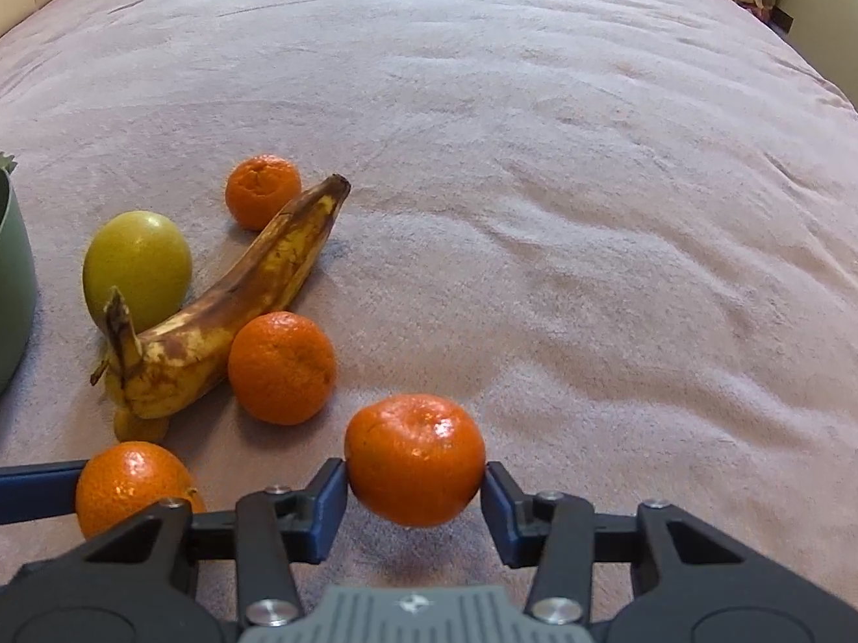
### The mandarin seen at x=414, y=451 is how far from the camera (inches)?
Roughly 5.5 inches.

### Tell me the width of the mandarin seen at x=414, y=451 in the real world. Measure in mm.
It's about 43 millimeters across.

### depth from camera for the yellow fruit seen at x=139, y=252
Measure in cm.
The camera is 20.2 centimeters from the yellow fruit seen at x=139, y=252.

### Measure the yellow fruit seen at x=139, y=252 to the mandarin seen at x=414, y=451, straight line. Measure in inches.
Straight line: 6.5 inches.

